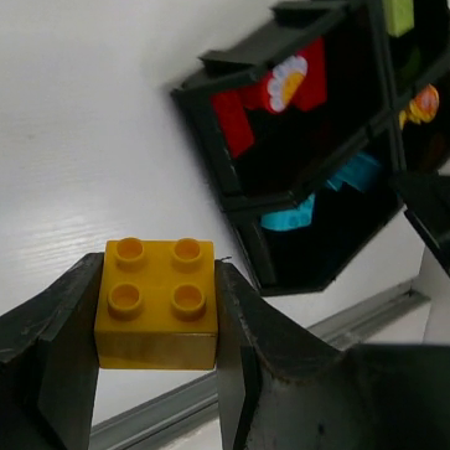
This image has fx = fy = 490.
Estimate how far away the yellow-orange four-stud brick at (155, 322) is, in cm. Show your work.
Actual size ~ 3.5 cm
Opposite edges: (154, 368), (157, 240)
Size in pixels = sqrt((157 - 154)**2 + (368 - 240)**2) = 128 px
Distance from the camera = focal length * actual size / size in pixels = 490 * 3.5 / 128 = 13.4 cm
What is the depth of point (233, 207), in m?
0.428
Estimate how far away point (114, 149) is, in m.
0.385
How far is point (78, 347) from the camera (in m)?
0.105
